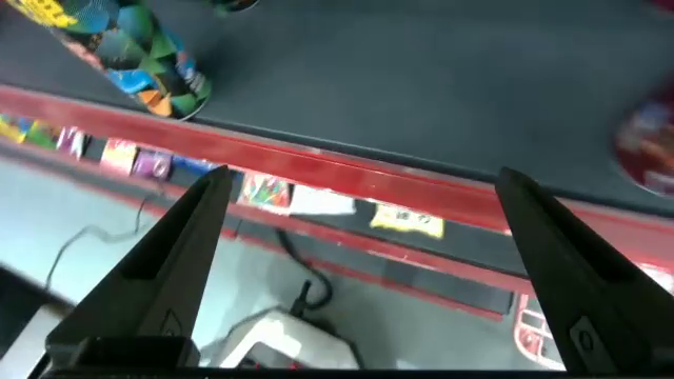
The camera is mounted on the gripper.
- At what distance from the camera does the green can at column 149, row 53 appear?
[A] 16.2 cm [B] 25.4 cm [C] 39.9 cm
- B
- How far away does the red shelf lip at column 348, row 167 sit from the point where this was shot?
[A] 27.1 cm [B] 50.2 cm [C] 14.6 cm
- A
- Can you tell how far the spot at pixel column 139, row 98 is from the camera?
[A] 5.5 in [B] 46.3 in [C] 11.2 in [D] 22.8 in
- C
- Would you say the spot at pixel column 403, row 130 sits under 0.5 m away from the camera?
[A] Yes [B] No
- A
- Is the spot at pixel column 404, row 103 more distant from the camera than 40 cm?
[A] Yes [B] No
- B
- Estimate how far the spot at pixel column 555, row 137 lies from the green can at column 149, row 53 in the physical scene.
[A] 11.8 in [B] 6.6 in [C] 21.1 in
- A
